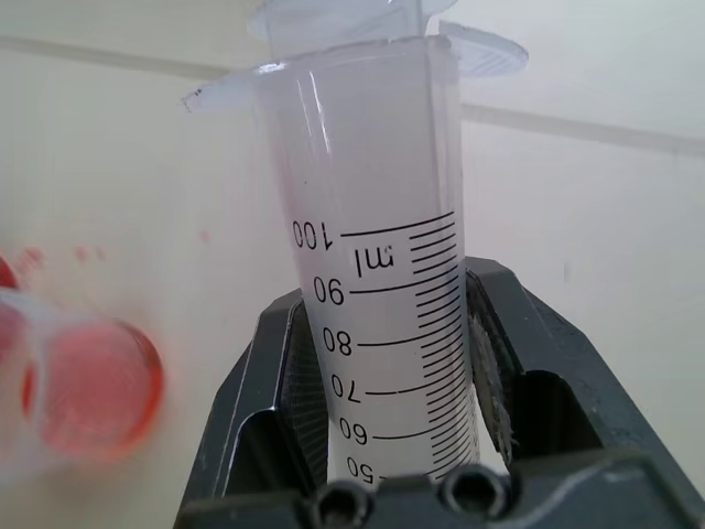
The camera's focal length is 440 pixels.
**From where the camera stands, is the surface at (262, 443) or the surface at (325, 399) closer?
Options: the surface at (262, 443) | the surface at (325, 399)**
the surface at (262, 443)

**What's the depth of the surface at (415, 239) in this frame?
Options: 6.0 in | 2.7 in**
2.7 in

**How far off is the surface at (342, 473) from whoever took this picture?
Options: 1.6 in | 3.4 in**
3.4 in

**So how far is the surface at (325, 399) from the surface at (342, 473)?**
0.6 in

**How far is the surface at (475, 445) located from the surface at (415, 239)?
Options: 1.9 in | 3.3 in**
1.9 in

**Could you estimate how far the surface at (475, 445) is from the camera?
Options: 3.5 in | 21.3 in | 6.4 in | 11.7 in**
3.5 in

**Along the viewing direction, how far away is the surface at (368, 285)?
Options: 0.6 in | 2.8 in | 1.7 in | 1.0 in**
2.8 in

